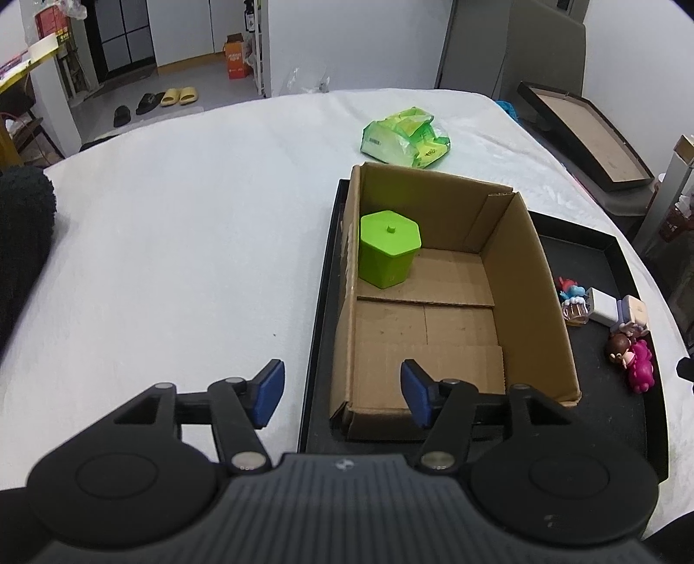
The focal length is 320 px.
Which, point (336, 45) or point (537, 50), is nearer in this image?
point (537, 50)

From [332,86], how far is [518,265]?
4.783 ft

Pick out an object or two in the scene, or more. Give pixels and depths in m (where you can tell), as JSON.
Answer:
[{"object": "red box", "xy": [50, 22]}, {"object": "orange carton", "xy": [235, 57], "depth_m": 1.506}, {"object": "black tray", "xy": [578, 251], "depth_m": 0.354}, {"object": "cardboard box", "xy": [533, 277], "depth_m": 0.224}, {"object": "green hexagonal container", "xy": [389, 248], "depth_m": 0.253}, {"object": "green plastic package", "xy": [405, 138], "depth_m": 0.390}]

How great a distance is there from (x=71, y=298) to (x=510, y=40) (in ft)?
3.365

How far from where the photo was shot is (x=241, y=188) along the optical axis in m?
0.379

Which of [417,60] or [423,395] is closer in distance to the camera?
[423,395]

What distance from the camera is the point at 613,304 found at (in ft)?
0.945

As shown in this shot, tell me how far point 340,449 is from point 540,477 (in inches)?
7.68

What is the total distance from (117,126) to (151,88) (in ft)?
1.788

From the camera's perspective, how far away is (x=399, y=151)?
0.398 metres

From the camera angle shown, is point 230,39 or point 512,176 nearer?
point 512,176

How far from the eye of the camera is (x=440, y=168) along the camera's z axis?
0.434 metres

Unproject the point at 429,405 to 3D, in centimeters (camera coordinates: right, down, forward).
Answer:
(2.8, 3.8, 9.8)

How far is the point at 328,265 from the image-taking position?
0.290m

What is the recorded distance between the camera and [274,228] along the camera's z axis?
13.47 inches

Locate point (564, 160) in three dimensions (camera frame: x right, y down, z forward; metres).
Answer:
(0.492, -0.288, 0.550)

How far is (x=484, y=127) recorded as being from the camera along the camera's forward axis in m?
0.523

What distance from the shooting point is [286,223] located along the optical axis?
1.137 feet
